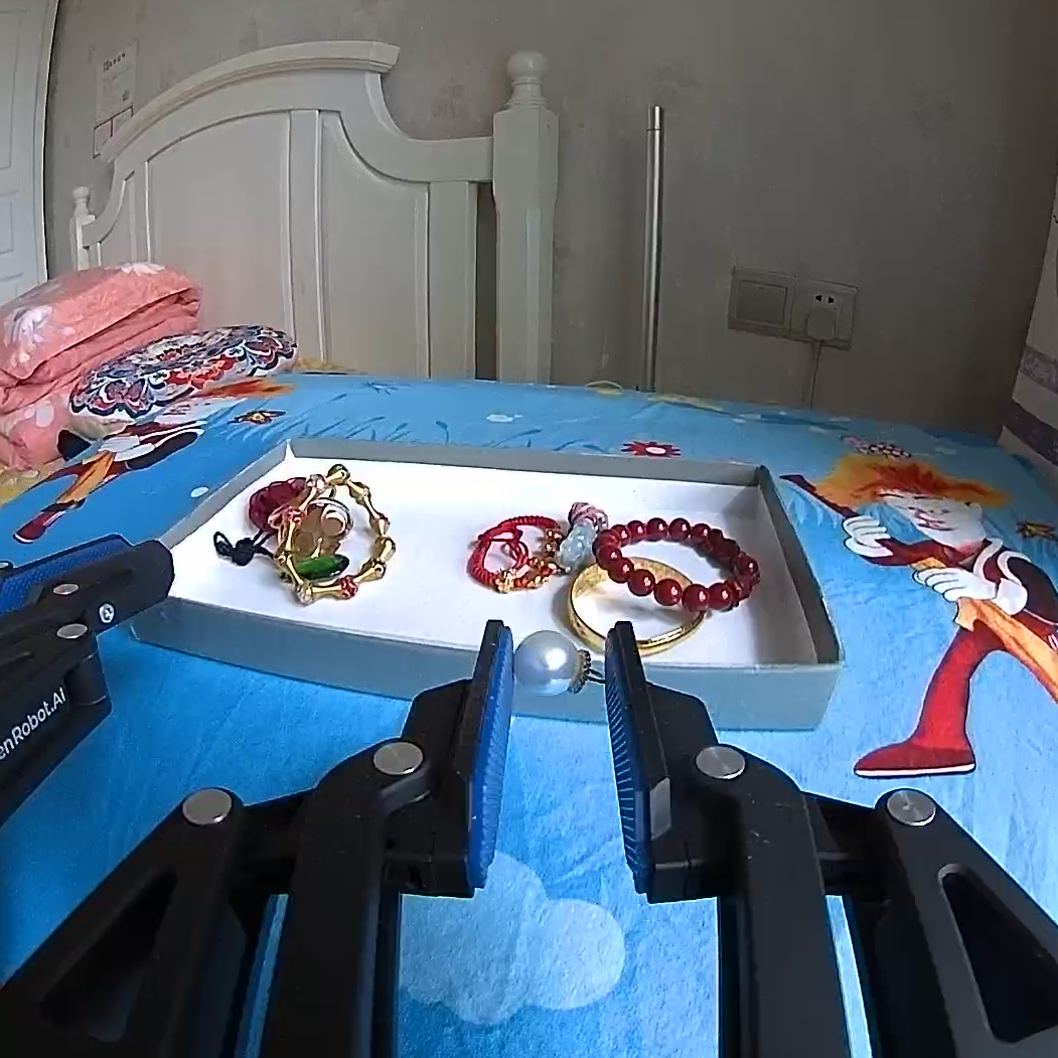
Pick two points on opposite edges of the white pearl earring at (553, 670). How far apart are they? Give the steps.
Real size: about 1.3 cm
Opposite edges: (553, 630), (553, 695)
Size in the image = 695 - 630 = 65 px
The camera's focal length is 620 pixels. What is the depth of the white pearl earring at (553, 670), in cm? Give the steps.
Depth = focal length * real size / size in the image = 620 * 1.3 / 65 = 12.4 cm
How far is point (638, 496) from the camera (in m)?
0.345
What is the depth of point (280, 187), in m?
0.978
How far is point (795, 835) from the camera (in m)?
0.059
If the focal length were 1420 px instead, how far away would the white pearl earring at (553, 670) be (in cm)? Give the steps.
Depth = focal length * real size / size in the image = 1420 * 1.3 / 65 = 28.4 cm
